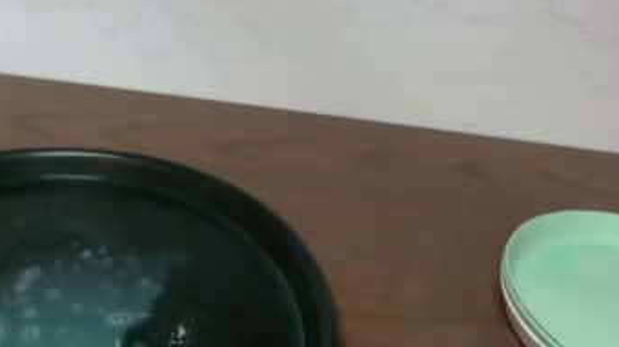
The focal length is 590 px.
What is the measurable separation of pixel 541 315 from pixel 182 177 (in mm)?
267

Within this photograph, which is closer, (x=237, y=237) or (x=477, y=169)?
(x=237, y=237)

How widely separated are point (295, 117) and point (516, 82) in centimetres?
21.5

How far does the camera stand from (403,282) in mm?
392

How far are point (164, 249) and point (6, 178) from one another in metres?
0.147

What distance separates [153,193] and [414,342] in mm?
220

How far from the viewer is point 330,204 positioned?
18.40 inches

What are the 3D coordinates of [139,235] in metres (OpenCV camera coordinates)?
(-0.117, 0.042, 0.398)

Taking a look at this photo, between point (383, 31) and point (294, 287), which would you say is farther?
point (383, 31)

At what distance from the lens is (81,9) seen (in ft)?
1.933

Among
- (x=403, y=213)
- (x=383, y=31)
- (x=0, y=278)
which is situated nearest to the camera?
(x=0, y=278)

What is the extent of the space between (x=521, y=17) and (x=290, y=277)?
338 millimetres

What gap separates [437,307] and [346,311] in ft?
0.192

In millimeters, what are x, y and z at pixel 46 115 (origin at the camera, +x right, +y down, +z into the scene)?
(-252, -56, 554)

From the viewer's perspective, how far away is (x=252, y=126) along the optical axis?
577mm

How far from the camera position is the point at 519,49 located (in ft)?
1.839

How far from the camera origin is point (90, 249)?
0.379 meters

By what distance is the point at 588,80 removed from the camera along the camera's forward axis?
568mm

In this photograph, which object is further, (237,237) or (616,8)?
(616,8)

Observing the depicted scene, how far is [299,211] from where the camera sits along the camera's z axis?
1.485 feet

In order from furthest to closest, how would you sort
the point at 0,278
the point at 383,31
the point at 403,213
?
the point at 383,31
the point at 403,213
the point at 0,278

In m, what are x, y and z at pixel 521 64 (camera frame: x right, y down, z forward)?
(0.199, -0.102, 0.567)

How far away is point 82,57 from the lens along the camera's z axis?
613 millimetres
